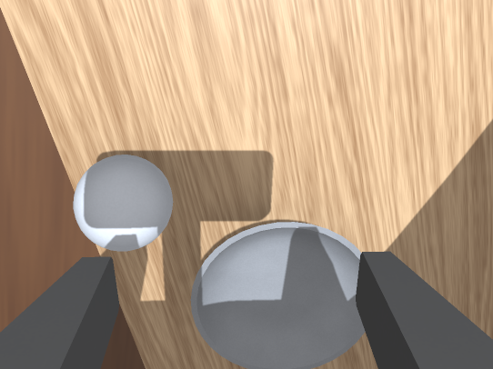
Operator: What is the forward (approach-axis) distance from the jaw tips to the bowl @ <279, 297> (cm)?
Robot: 9.5 cm
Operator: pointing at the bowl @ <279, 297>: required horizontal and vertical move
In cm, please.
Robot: Right by 2.3 cm / down by 8.6 cm
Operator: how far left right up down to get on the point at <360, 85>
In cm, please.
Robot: Right by 5.7 cm / up by 2.8 cm
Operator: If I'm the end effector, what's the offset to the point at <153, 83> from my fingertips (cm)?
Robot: Left by 3.7 cm / up by 3.0 cm / forward by 10.2 cm
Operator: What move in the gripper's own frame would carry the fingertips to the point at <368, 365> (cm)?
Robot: Right by 7.9 cm / down by 14.0 cm / forward by 9.8 cm
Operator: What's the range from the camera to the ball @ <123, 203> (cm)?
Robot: 18.1 cm
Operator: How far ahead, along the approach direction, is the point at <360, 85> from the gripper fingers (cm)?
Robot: 10.2 cm
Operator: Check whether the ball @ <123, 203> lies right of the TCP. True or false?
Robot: False
